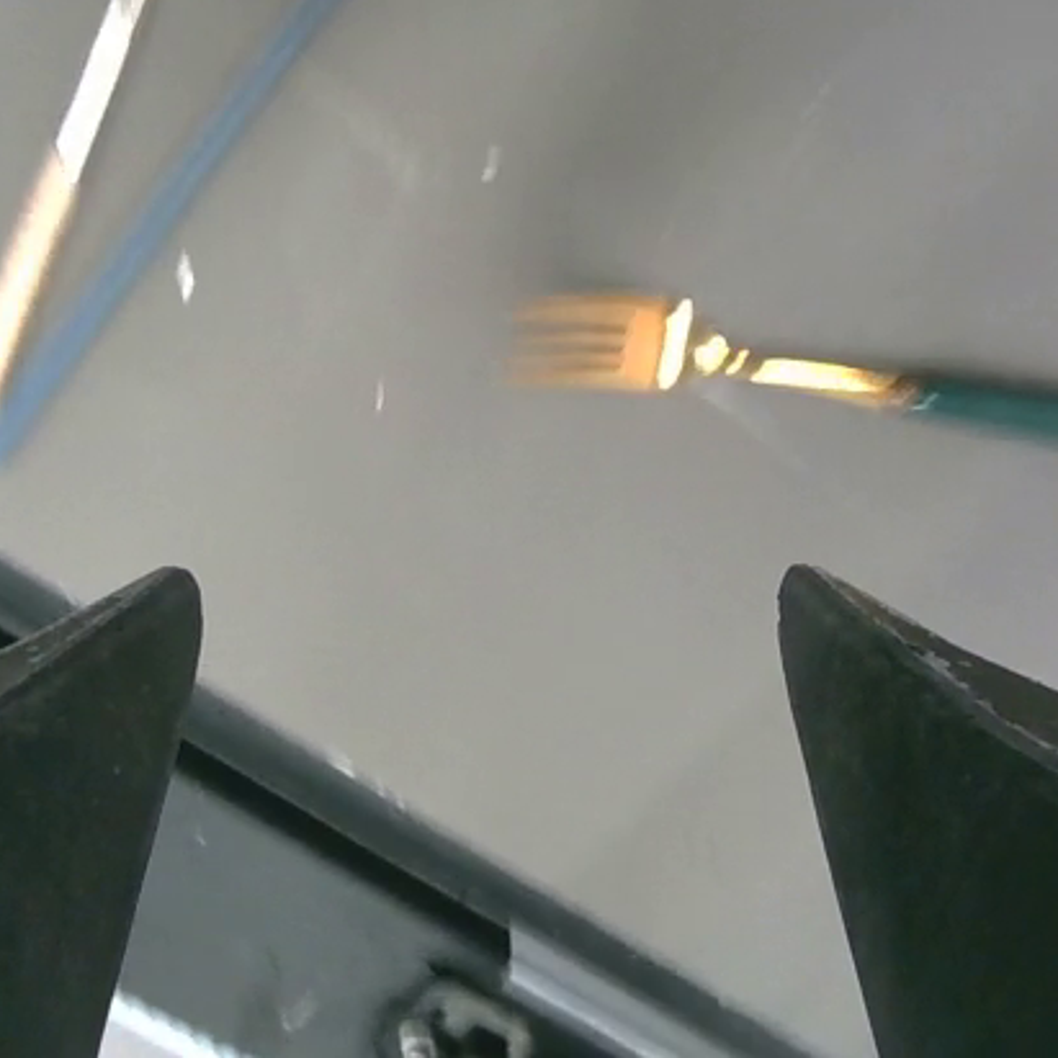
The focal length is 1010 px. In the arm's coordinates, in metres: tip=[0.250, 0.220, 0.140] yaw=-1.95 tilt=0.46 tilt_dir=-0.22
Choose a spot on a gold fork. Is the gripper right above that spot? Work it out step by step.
Gold fork: pixel (634, 343)
Spot straight below the gripper: (533, 320)
Offset right in the image ≈ 0.028 m
Offset up in the image ≈ -0.005 m
Image right, in the arm's axes = (cos(yaw), sin(yaw)) = (cos(-1.95), sin(-1.95)) = (-0.370, -0.929)
Image up, in the arm's axes = (-sin(yaw), cos(yaw)) = (0.929, -0.370)
Move = offset right * image right + offset up * image up = 0.028 * (-0.370, -0.929) + (-0.005) * (0.929, -0.370) = (-0.015, -0.024) m
Target = tip + move = (0.250, 0.220) + (-0.015, -0.024) = (0.235, 0.196) m
Length of the move = sqrt((-0.015)^2 + (-0.024)^2) = 0.028 m
Lined up (within 0.02 m)? 0.028 >= 0.02, so no
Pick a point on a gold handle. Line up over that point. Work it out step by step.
Gold handle: pixel (52, 202)
Spot straight below the gripper: (533, 320)
Offset right in the image ≈ -0.130 m
Offset up in the image ≈ 0.029 m
Image right, in the arm's axes = (cos(yaw), sin(yaw)) = (cos(-1.95), sin(-1.95)) = (-0.370, -0.929)
Image up, in the arm's axes = (-sin(yaw), cos(yaw)) = (0.929, -0.370)
Move = offset right * image right + offset up * image up = -0.130 * (-0.370, -0.929) + 0.029 * (0.929, -0.370) = (0.075, 0.110) m
Target = tip + move = (0.250, 0.220) + (0.075, 0.110) = (0.325, 0.330) m
Length of the move = sqrt(0.075^2 + 0.110^2) = 0.133 m
Lined up already (within 0.02 m)? 0.133 >= 0.02, so no
